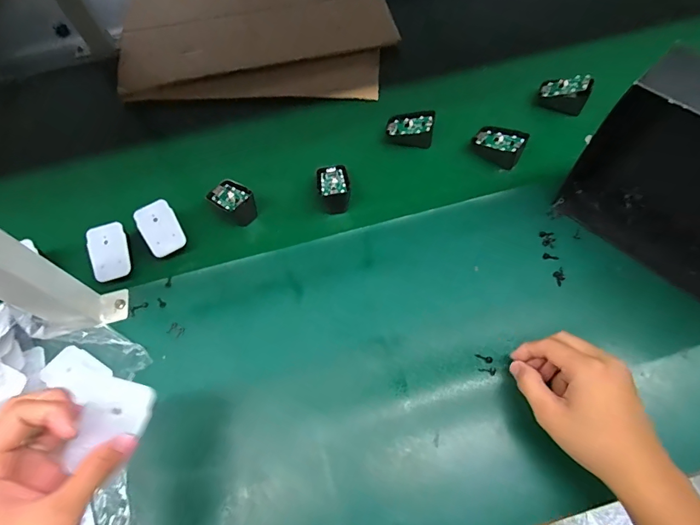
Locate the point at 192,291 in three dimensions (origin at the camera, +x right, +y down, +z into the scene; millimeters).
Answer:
(-189, 35, 475)

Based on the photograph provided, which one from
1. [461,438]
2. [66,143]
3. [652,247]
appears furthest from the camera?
[66,143]

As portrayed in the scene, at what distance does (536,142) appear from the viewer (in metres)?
0.567

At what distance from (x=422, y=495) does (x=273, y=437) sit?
16.0cm

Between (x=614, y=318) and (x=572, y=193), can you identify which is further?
(x=572, y=193)

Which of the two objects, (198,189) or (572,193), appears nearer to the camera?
(572,193)

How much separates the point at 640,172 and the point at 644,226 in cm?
6.5

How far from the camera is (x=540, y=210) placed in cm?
49.9

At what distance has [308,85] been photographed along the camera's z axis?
2.099 feet

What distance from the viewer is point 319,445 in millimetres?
410

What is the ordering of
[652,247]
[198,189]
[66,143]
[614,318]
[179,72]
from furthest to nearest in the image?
[66,143], [179,72], [198,189], [652,247], [614,318]

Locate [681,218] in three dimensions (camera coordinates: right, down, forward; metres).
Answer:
(0.388, -0.052, 0.461)

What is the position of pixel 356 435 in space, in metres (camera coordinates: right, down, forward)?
(0.007, 0.177, 0.404)

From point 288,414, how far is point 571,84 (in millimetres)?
590

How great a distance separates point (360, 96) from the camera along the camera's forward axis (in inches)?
24.84

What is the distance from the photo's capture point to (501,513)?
360mm

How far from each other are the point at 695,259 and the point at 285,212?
0.508 m

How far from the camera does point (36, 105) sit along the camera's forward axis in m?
0.754

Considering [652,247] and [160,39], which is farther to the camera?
[160,39]

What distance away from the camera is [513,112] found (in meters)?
0.599

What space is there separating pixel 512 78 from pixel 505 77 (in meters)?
0.011

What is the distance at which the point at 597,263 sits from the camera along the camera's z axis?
1.528ft

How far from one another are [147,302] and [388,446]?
1.056 feet
